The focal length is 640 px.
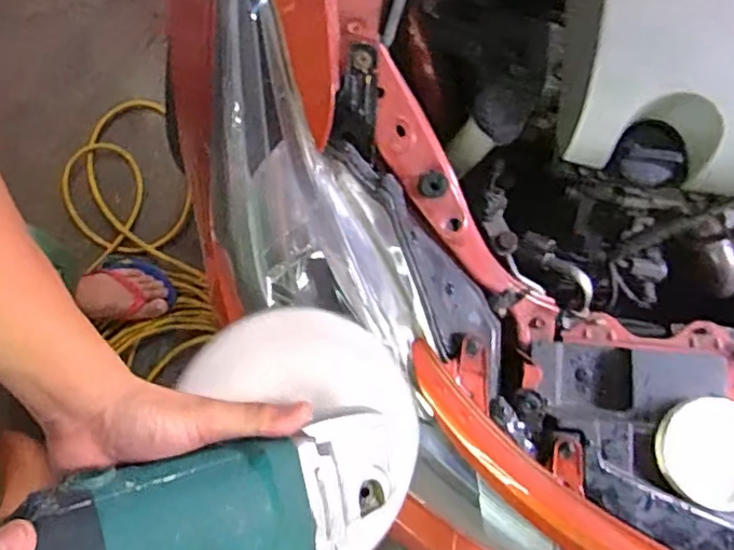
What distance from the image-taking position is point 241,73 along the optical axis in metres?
0.585

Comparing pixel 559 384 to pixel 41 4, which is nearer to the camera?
pixel 559 384

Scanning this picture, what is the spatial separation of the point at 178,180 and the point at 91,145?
0.211 meters

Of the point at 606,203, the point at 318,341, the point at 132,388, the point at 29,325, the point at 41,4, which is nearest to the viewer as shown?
the point at 29,325

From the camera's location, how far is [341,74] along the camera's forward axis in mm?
553

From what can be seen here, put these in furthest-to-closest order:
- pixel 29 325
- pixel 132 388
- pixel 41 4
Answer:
pixel 41 4, pixel 132 388, pixel 29 325

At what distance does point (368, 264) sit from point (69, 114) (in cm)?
103.8

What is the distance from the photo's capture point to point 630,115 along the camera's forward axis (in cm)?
60.9

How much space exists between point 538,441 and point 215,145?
1.335 ft

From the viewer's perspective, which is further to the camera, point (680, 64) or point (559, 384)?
point (559, 384)

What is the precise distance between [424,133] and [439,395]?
0.231m

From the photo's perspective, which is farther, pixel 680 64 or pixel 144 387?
pixel 680 64

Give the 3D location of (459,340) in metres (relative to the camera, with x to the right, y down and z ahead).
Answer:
(0.078, 0.056, 0.578)

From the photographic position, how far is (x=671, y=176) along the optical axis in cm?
65.0

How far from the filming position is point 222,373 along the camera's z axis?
0.492m

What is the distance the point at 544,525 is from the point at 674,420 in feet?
0.524

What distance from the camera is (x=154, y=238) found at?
1287 millimetres

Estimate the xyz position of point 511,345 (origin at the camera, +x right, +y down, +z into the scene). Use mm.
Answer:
(141, 70, 674)

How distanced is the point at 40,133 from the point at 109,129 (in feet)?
0.488

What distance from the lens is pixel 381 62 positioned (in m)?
0.568

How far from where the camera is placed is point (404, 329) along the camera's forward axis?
22.38 inches

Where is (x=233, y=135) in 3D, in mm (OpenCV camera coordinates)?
(-129, -135, 600)

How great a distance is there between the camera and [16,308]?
32.8cm
